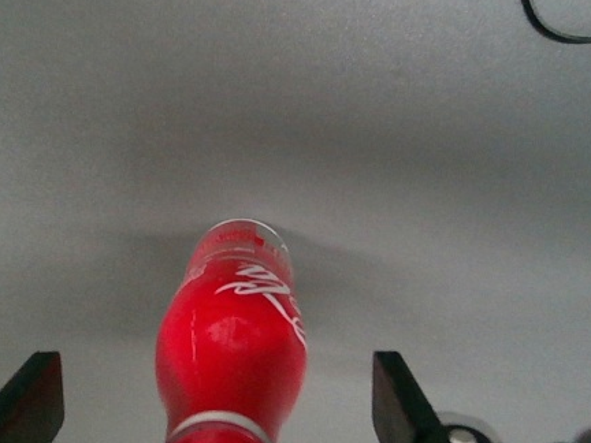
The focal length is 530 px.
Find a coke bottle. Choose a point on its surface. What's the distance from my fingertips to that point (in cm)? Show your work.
Where the fingertips would meet: pixel (211, 362), depth ≈ 15.5 cm
Coke bottle: pixel (230, 345), depth ≈ 14.2 cm
Forward = object depth - fingertip depth = 14.2 - 15.5 = -1.3 cm
Right of the fingertips ≈ 0.6 cm
Down from the fingertips ≈ -0.9 cm
Straight-line distance = √(forward² + right² + down²) = √((-1.3)² + 0.6² + (-0.9)²) = 1.7 cm
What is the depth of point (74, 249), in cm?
28.6
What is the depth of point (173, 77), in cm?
27.4
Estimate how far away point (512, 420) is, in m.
0.295
